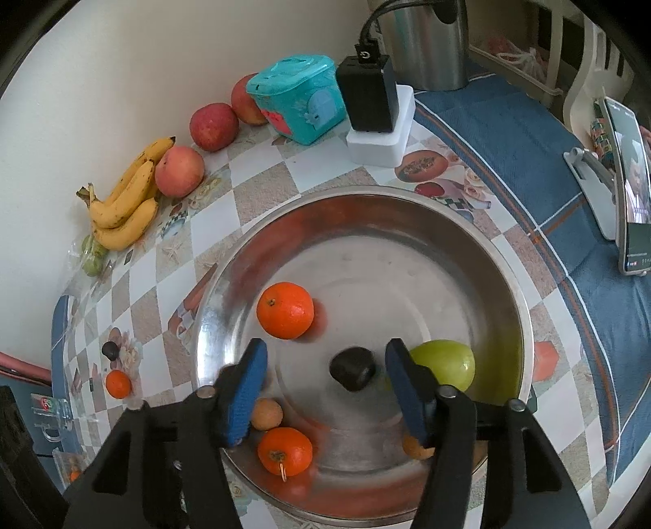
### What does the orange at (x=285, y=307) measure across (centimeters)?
around 3.9 cm

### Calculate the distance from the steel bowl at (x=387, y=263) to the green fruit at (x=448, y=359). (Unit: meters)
around 0.085 m

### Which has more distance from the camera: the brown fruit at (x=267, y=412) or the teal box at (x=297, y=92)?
the teal box

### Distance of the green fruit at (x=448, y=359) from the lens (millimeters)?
around 119 mm

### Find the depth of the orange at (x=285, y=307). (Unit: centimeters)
around 15.9 cm

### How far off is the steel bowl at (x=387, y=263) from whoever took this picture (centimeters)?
around 18.0 cm

